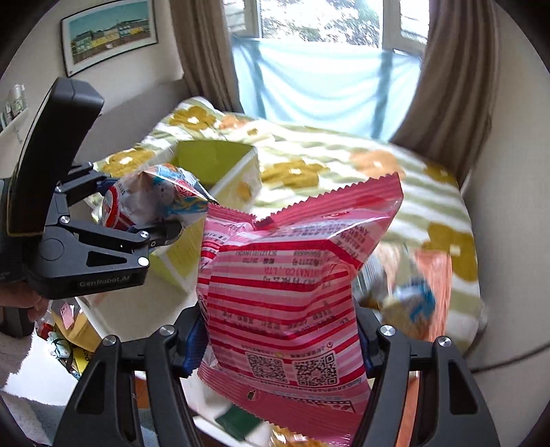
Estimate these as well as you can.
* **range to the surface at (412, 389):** 7.0 inches.
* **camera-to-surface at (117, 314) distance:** 11.8 inches.
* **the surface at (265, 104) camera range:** 53.7 inches.
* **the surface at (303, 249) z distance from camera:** 2.7 inches.
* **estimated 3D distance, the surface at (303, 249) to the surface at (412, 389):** 11.3 inches.
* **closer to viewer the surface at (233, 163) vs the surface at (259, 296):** The surface at (259, 296).
